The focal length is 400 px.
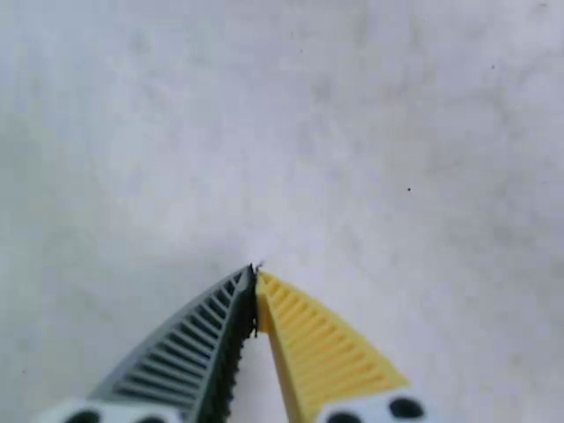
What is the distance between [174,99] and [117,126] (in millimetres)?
28

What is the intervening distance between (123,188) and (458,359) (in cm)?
14.6

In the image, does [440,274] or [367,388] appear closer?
[367,388]

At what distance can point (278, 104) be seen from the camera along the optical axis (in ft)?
0.560

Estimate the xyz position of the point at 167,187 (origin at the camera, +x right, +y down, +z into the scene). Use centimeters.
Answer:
(-4.8, -1.1, 16.6)

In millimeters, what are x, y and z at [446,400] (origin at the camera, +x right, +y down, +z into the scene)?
(57, 66, 140)

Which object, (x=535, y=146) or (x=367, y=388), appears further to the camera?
(x=535, y=146)

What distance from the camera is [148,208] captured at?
165 mm

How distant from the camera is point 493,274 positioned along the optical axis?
0.148 metres

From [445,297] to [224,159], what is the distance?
0.102m

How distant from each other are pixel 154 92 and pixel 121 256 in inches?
2.87

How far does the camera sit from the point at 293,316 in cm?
10.7

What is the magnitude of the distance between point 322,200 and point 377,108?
46mm

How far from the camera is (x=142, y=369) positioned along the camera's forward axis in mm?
87

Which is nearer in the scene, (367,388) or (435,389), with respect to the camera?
(367,388)

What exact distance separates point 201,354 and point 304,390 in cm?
2.6

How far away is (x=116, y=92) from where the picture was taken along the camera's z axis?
17.8 centimetres

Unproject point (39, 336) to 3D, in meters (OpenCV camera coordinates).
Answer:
(-0.097, 0.049, 0.158)

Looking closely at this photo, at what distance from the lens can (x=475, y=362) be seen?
14.2cm

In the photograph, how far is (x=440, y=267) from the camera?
0.493 ft

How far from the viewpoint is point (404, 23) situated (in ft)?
0.573
